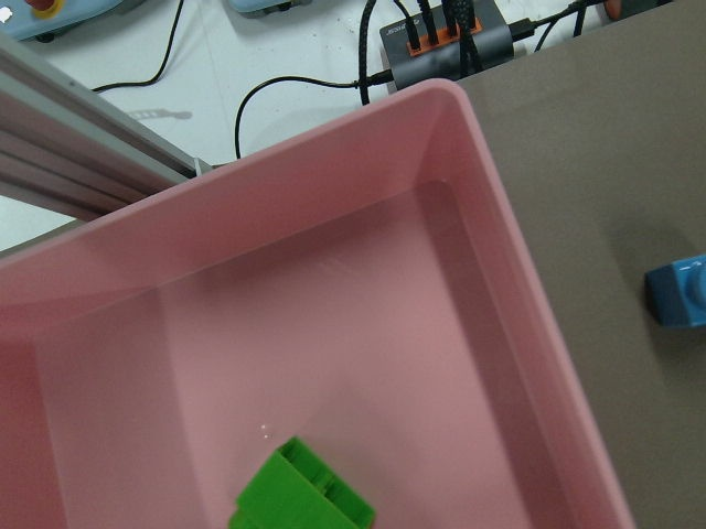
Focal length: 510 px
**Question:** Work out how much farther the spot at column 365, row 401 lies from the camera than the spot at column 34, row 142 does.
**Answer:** about 87 millimetres

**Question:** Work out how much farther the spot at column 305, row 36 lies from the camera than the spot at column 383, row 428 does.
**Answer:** about 171 millimetres

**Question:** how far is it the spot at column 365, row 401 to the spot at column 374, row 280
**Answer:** about 72 millimetres

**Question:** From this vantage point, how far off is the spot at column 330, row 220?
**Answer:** about 320 millimetres

